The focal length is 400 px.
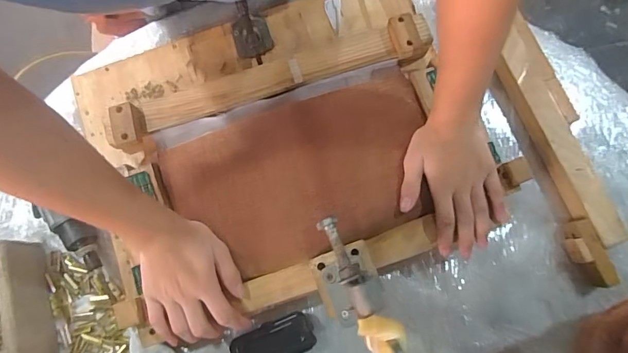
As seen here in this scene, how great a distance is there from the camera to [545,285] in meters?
0.554

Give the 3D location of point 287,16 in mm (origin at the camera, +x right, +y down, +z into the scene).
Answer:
(-42, -252, 629)

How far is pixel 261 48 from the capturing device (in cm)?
60.7

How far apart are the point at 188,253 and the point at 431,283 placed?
1.085ft

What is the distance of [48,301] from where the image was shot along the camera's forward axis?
550 mm

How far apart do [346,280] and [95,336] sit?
16.27 inches

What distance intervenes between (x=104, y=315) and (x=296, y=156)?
1.143 ft

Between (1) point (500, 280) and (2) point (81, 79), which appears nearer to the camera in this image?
(1) point (500, 280)

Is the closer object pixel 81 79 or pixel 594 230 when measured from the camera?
pixel 594 230

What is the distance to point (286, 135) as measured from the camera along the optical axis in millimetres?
524

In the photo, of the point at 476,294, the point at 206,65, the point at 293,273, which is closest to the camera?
the point at 293,273

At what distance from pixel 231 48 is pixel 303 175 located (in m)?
0.256

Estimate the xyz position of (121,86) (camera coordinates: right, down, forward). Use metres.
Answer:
(-0.293, -0.137, 0.610)

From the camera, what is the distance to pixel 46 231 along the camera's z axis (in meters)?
0.583

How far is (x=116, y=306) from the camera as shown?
480 mm

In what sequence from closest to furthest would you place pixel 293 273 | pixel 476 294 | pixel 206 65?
pixel 293 273 < pixel 476 294 < pixel 206 65

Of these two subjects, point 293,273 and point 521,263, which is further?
point 521,263

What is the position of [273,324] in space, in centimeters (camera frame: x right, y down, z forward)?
(-5.5, 19.9, 53.9)

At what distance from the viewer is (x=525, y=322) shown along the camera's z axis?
0.548 metres

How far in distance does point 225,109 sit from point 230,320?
282mm

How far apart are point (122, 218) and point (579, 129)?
2.096 feet

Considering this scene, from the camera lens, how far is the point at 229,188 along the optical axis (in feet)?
1.660

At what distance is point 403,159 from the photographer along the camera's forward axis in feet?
1.700
